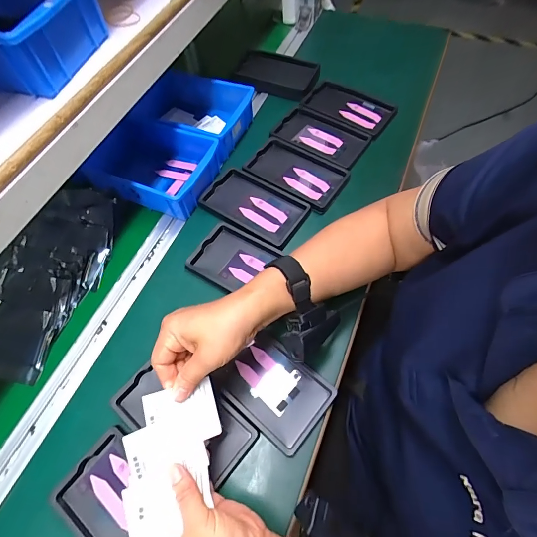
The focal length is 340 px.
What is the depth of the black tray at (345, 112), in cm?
65.6
